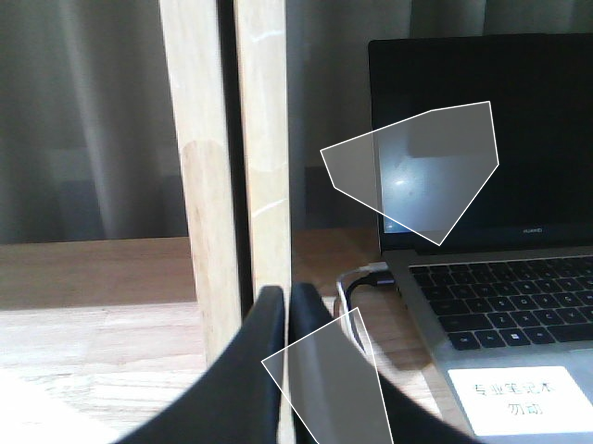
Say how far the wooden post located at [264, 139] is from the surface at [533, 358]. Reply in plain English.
The estimated distance from the surface at [533, 358] to the wooden post located at [264, 139] is 27.1 cm.
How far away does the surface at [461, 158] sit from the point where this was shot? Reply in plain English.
The depth of the surface at [461, 158] is 43.7 cm.
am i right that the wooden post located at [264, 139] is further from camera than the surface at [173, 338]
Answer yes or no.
No.
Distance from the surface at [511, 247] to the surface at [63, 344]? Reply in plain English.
Measured in 3D, the distance from the surface at [63, 344] to the surface at [511, 247] is 40.4 cm.
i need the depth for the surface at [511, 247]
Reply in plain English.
The camera is separated from the surface at [511, 247] by 44.7 cm.
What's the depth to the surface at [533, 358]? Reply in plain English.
The camera's distance to the surface at [533, 358] comes out to 31.4 cm.
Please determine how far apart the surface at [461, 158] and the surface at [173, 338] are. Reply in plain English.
As the crow flies, the surface at [461, 158] to the surface at [173, 338] is 30.5 cm.
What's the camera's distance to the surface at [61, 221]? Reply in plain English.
The estimated depth of the surface at [61, 221] from the camera is 58.5 cm.
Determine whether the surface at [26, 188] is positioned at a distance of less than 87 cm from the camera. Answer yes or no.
Yes.
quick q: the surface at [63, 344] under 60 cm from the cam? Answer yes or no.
Yes.
